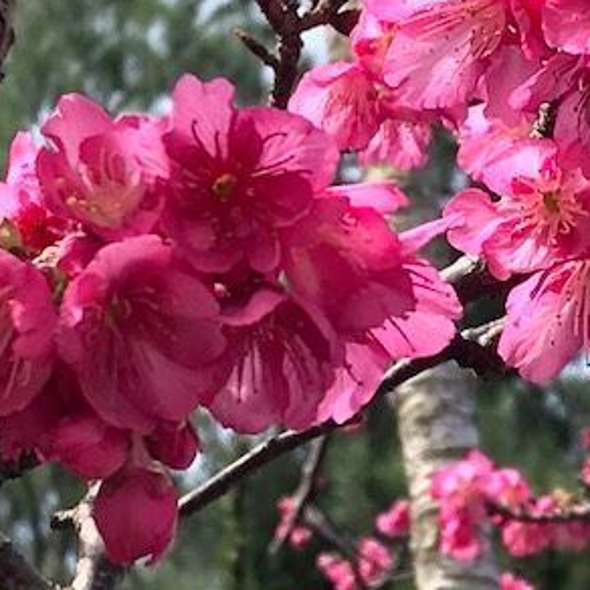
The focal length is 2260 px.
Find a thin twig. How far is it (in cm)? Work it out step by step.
Pixel: (302, 492)
Opposite edges: (271, 554), (328, 435)
Apparent size = √((328 - 271)² + (554 - 435)²) = 132 px
True size ≈ 4.6 cm
Depth = focal length × true size / apparent size = 2260 × 4.6 / 132 = 78.8 cm
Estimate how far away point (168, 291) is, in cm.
28.4
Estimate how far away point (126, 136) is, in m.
0.291
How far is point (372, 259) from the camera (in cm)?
30.0
